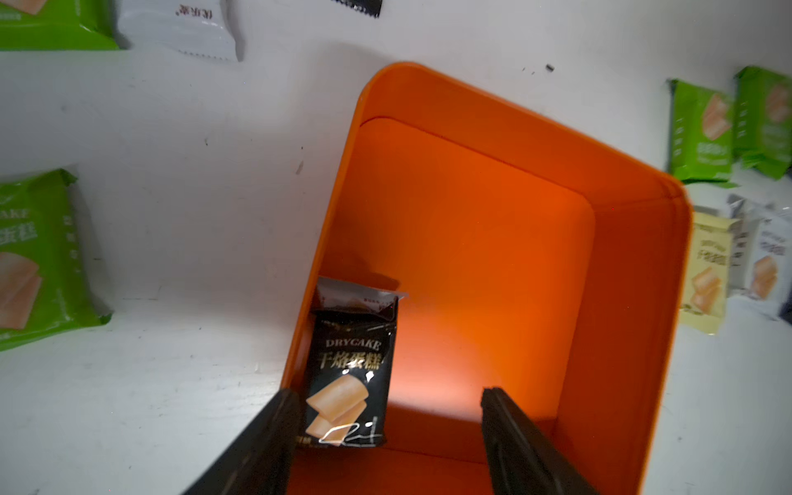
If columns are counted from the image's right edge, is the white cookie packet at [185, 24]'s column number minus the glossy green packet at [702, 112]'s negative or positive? positive
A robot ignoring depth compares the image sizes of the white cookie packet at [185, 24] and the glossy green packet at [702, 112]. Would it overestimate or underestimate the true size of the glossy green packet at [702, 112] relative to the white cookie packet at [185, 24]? underestimate
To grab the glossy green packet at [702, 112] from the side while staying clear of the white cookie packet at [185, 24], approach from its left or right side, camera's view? right
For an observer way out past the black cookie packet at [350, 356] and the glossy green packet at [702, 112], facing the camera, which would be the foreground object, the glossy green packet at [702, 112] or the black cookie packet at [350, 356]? the glossy green packet
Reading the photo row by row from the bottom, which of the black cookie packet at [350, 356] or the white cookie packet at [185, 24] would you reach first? the black cookie packet
